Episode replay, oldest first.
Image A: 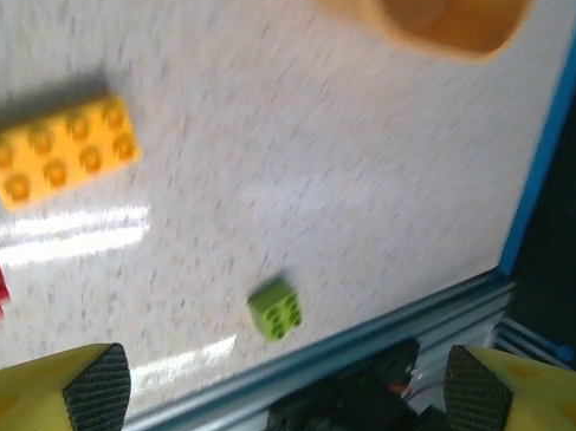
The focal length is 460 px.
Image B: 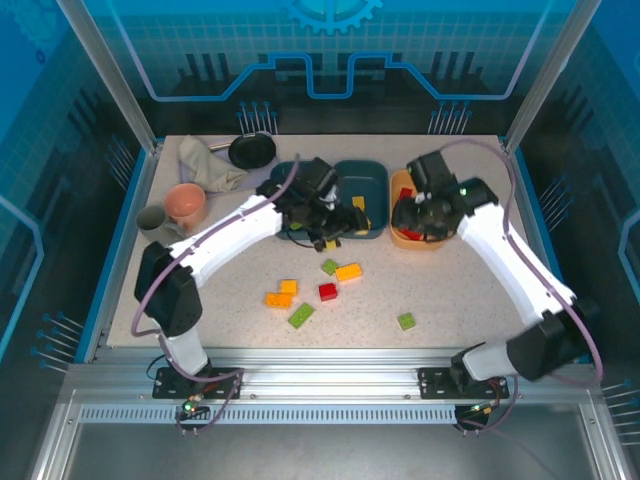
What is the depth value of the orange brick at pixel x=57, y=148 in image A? Its depth is about 0.197m.
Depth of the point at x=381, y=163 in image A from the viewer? Roughly 0.369m.
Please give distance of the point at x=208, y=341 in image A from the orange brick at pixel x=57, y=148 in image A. Approximately 0.183m.
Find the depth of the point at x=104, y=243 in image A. About 0.250m from the camera.
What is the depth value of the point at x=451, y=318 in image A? The camera is 0.565m from the point at x=451, y=318 in image A.
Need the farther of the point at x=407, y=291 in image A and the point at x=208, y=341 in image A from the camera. The point at x=407, y=291 in image A, by depth.
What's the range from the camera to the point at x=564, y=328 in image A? About 0.599m from the camera.
